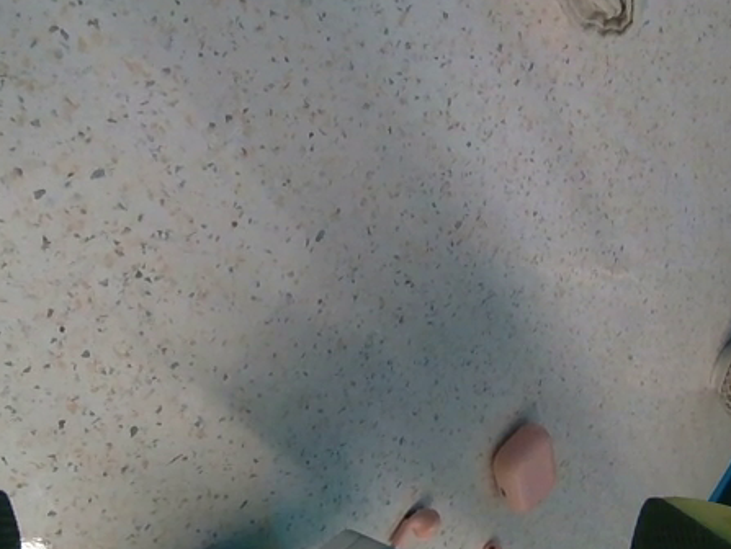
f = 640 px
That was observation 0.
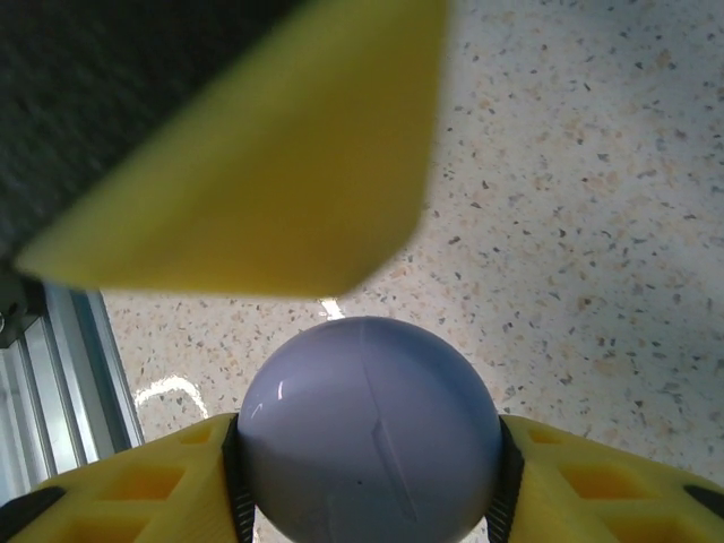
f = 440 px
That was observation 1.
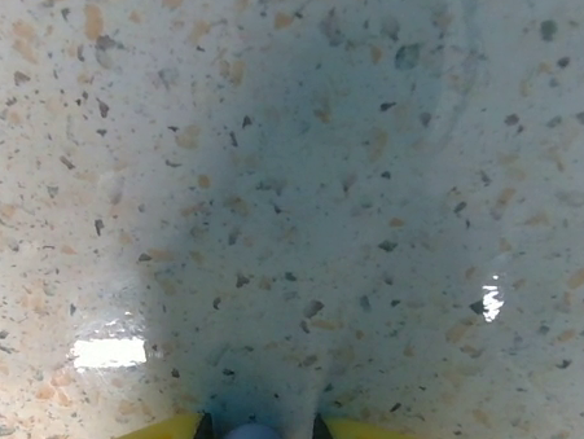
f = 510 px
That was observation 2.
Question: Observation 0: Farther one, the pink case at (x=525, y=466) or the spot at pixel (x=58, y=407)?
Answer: the pink case at (x=525, y=466)

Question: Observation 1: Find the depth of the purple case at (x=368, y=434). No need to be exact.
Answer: 0.07 m

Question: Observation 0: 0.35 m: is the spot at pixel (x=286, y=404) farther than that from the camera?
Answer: no

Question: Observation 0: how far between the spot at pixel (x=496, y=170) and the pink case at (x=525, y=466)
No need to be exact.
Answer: 0.19 m

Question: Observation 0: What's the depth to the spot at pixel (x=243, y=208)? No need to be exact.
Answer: 0.23 m

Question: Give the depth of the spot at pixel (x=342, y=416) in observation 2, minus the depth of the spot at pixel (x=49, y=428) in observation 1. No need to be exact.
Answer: -0.17 m

